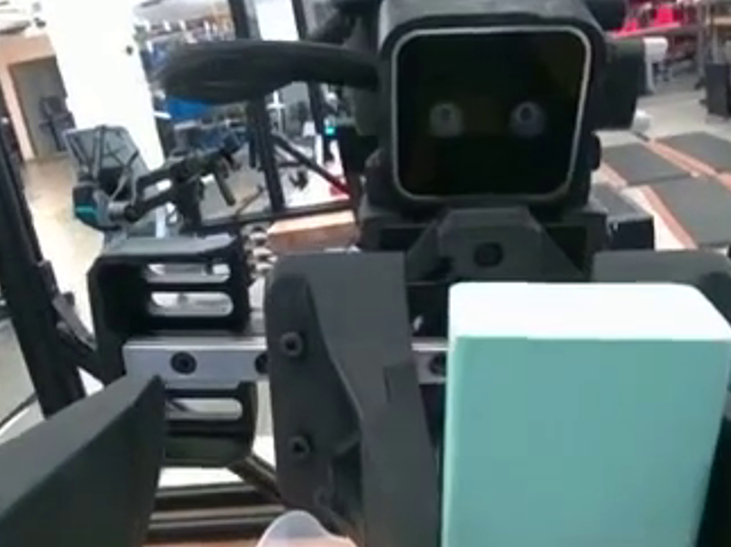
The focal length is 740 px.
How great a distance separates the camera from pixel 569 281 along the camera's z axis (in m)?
0.179

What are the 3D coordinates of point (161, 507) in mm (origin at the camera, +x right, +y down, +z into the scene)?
(-209, 240, 738)

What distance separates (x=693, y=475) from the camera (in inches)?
3.38

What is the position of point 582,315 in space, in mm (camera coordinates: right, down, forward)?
(25, 5, 85)

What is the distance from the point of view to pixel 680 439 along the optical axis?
8.4 cm

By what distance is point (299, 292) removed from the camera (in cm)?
15.6

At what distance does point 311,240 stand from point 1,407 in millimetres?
2095

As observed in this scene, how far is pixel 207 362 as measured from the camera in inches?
7.07

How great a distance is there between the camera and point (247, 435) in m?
0.183

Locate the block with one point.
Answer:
(585,478)

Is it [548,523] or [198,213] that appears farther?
[198,213]

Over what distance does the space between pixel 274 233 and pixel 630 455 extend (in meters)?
1.868

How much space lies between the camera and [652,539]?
8.9cm

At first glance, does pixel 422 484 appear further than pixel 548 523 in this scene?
Yes

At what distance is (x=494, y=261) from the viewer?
0.573ft

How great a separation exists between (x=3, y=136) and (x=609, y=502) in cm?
64.8

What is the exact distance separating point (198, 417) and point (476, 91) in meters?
0.105

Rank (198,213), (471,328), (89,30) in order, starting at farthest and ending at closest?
(89,30)
(198,213)
(471,328)
